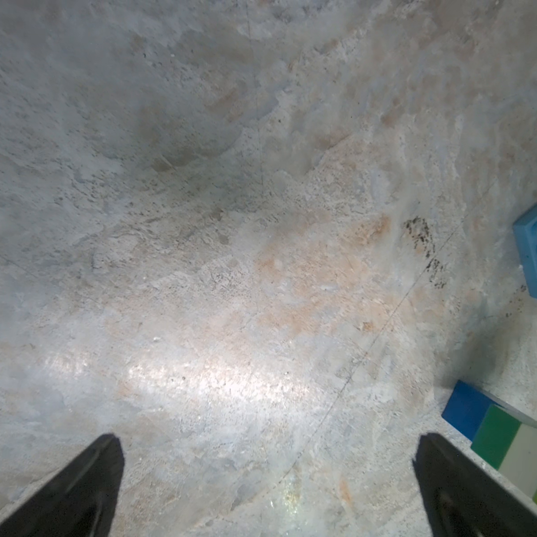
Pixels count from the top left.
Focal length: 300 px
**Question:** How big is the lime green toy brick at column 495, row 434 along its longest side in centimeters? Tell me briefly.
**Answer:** Approximately 3.3 centimeters.

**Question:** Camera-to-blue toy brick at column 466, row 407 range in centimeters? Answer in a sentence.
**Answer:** That's 22.5 centimeters.

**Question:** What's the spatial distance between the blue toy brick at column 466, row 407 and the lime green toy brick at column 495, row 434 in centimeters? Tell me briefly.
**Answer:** Somewhere around 3.1 centimeters.

